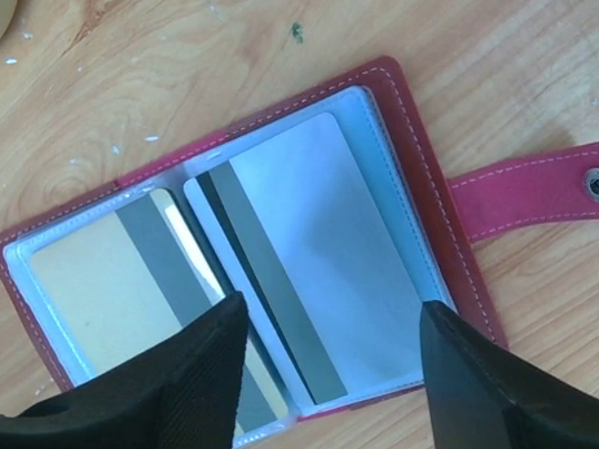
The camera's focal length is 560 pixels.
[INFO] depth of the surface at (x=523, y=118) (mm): 162
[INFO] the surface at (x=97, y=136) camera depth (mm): 194
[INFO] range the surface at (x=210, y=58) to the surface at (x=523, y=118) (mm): 98
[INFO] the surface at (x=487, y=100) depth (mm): 163
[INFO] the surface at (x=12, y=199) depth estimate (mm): 207
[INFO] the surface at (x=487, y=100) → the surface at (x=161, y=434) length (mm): 130
